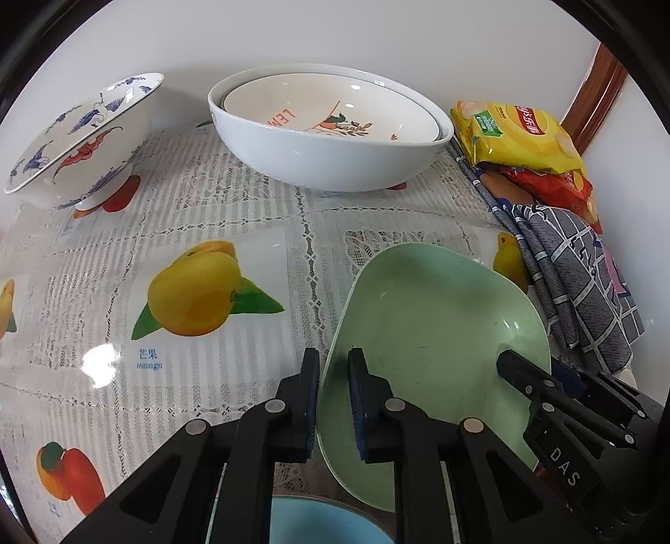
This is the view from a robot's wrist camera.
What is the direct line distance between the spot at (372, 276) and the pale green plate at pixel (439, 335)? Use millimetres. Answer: Approximately 57mm
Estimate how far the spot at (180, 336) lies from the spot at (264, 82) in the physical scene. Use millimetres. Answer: Approximately 235mm
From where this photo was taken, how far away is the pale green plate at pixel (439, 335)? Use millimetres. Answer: Approximately 146mm
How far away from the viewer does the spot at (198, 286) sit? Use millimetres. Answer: Approximately 130mm
